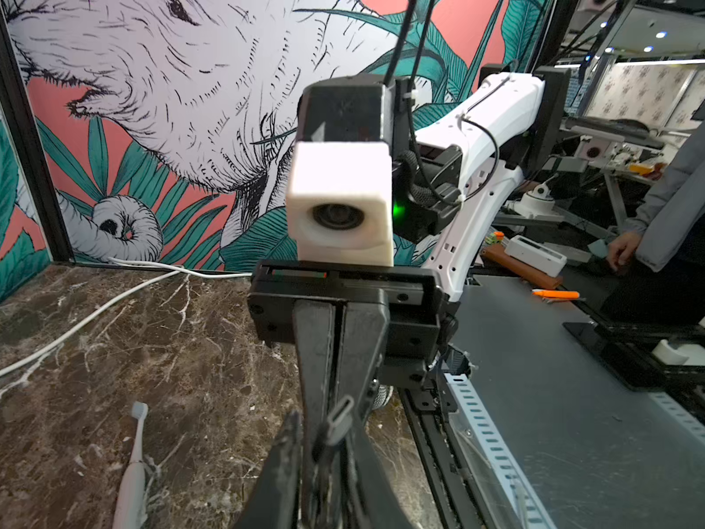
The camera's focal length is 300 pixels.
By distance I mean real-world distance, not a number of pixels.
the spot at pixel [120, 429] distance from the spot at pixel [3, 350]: 10.2 inches
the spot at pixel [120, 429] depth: 14.1 inches
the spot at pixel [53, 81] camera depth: 19.9 inches
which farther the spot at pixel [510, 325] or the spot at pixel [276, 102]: The spot at pixel [510, 325]
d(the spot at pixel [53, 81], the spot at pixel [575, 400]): 43.4 inches
